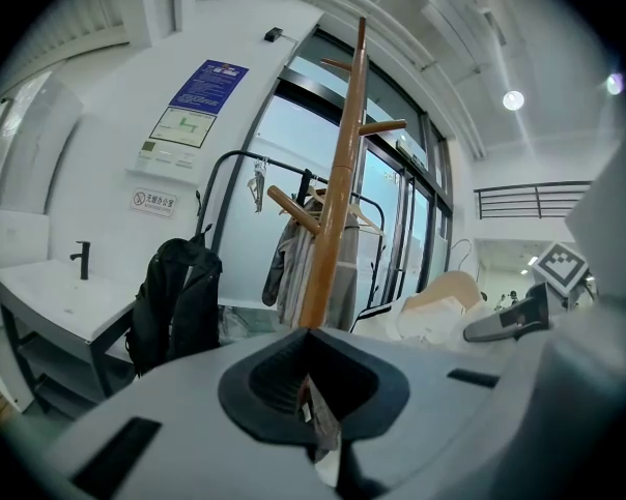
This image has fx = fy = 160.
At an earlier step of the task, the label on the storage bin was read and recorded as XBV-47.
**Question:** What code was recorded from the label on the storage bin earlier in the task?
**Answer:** The code recorded from the storage bin label was XBV-47.

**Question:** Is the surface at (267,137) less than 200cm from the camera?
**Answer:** Yes.

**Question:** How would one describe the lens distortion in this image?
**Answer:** Strong wide-angle fisheye distortion

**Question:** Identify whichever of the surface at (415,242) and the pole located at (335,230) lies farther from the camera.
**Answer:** The surface at (415,242).

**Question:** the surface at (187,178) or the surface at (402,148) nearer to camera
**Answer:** The surface at (187,178).

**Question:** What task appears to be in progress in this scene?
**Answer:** Possibly handling clothes hangers

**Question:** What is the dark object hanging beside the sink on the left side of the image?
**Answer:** A black backpack

